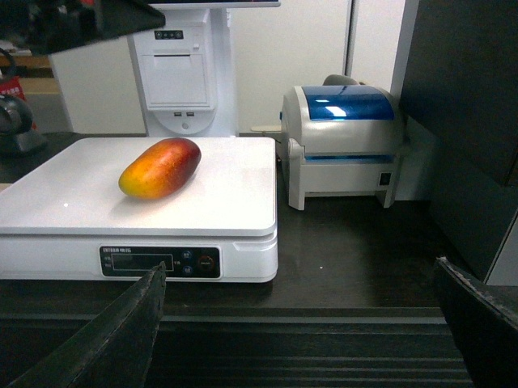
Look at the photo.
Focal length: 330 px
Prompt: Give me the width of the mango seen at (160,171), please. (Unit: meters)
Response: About 0.057 m.

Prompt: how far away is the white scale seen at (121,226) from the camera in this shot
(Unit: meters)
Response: About 0.348 m.

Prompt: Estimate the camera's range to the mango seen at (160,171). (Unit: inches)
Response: About 14.6 in.

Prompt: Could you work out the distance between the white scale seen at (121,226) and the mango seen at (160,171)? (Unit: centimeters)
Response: About 7.3 cm.

